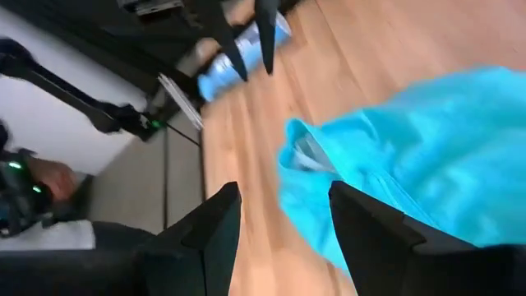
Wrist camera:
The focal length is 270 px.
Please estimate the fingertips' distance from the shirt at (445, 141). In centimetres, please. Roughly is fine. Digits only.
Answer:
23
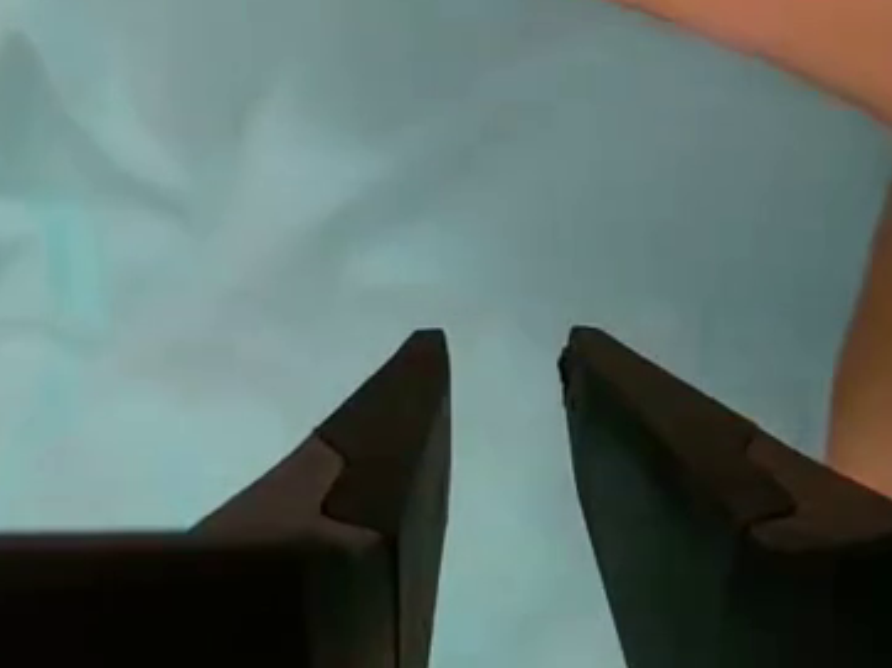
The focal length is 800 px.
Please estimate the fingertips' distance from the cloth at (269, 156). In centimetres, please. Roughly is fine. Digits only.
Answer:
14
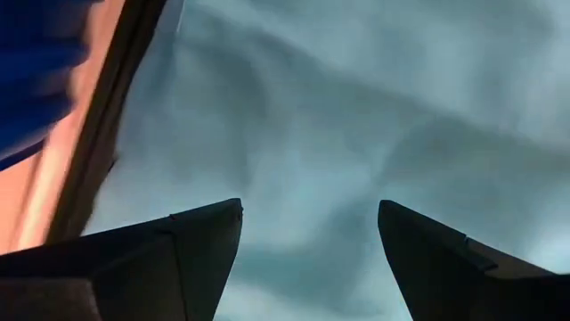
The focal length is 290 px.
Please estimate the fingertips' distance from the cloth at (303, 160). In centimetres, please. Roughly is fine. Digits only.
Answer:
7
